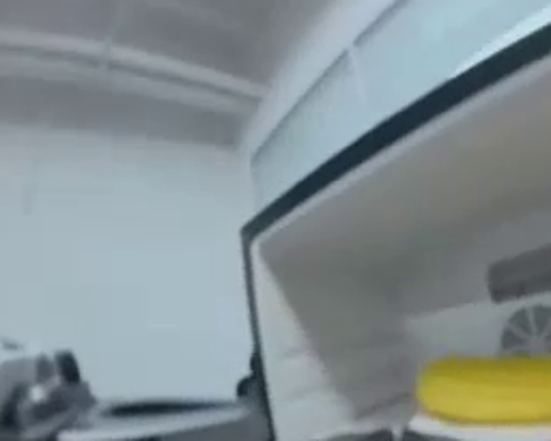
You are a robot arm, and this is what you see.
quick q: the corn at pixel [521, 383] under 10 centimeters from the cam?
no
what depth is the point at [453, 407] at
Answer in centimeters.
roughly 16.8 centimeters
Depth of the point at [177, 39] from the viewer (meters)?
roughly 2.104 meters
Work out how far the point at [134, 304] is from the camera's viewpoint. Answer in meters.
roughly 1.850 meters
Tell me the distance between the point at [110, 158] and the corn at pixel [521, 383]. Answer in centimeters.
roughly 233.3 centimeters
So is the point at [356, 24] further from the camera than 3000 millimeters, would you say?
no
